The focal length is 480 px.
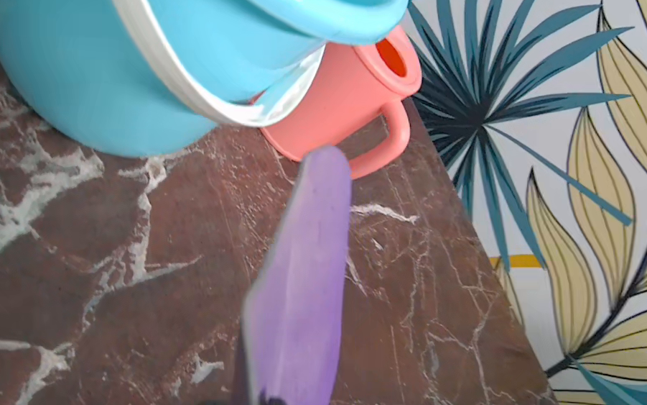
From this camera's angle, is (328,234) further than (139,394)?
No

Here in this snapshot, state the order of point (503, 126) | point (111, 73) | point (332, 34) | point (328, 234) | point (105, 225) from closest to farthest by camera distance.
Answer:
1. point (328, 234)
2. point (332, 34)
3. point (111, 73)
4. point (105, 225)
5. point (503, 126)

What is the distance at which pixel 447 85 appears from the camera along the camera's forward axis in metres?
0.744

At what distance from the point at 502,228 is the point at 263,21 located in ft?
1.956

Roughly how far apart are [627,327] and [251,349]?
66.9 cm

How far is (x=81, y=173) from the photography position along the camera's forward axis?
0.910ft

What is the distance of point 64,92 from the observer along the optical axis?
0.235 metres

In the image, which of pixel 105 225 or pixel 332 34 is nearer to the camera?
pixel 332 34

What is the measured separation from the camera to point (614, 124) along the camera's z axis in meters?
0.630

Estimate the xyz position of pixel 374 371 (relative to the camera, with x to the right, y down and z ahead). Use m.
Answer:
(0.035, 0.124, 0.417)

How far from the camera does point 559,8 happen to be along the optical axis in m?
0.648

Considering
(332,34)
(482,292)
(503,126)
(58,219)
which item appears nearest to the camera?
(332,34)

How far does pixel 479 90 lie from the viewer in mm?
717

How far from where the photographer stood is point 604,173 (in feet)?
2.109

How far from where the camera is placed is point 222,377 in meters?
0.306

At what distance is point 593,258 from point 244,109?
559 mm

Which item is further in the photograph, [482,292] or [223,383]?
[482,292]

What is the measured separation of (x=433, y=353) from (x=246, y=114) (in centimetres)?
32.6

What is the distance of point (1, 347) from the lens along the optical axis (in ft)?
0.709

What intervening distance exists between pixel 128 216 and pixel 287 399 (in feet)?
0.735

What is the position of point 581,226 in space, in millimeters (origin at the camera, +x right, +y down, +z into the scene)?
(305, 21, 664)

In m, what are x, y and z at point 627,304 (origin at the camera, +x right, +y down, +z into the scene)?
(0.341, 0.104, 0.647)
